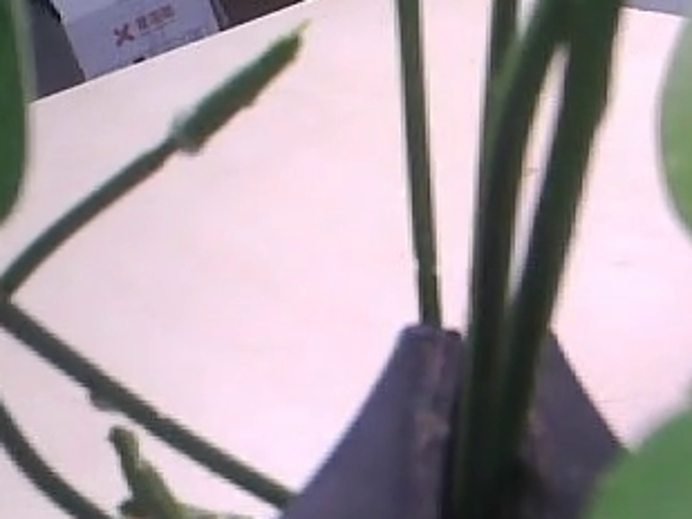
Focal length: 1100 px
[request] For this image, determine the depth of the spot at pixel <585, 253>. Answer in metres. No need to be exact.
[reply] 0.41
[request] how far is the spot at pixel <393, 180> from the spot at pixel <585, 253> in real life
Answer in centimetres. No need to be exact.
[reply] 12
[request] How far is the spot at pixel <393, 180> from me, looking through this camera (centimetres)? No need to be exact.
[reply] 50
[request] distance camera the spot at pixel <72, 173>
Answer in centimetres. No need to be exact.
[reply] 60
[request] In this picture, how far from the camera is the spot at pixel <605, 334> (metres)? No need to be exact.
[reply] 0.36
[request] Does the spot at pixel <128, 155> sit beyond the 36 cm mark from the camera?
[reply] Yep.
